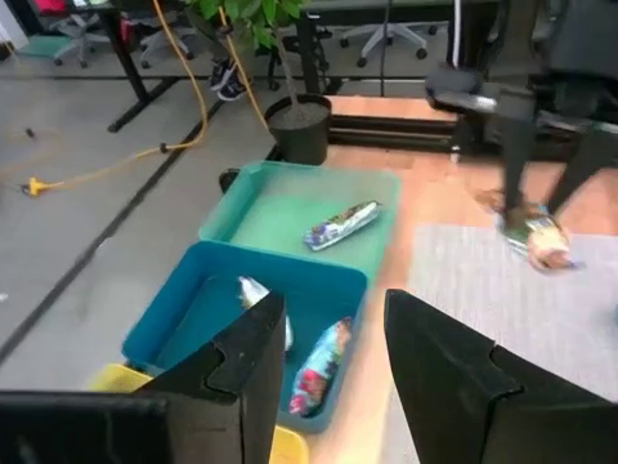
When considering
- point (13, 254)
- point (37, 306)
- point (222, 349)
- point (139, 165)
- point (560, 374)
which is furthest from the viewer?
point (139, 165)

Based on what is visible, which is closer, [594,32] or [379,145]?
[594,32]

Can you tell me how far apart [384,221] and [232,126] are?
7.257 ft

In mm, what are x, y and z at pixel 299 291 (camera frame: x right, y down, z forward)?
(-14, 82, 573)

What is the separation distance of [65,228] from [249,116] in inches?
51.57

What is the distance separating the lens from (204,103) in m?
2.950

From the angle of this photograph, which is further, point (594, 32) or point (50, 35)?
point (50, 35)

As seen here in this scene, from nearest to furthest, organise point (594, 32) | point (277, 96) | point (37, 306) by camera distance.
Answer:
point (594, 32), point (37, 306), point (277, 96)

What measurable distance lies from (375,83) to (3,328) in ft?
8.260

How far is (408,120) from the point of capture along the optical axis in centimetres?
80.3

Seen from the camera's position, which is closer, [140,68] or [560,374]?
[560,374]

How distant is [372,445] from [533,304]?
0.258 m

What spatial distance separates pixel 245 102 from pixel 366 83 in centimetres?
83.6

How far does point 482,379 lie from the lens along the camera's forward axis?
6.3 centimetres

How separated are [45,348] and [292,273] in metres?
1.568

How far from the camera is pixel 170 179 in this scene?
2353 mm

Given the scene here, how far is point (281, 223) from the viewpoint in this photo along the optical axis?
0.679 metres

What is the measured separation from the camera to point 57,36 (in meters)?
4.462

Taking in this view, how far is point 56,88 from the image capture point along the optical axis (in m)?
3.621

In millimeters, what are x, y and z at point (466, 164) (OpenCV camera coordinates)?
(264, -114, 718)

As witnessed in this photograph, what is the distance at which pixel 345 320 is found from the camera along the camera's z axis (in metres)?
0.504

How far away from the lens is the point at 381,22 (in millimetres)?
970

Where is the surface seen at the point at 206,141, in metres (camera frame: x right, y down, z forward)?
(-0.649, -0.572, 2.596)
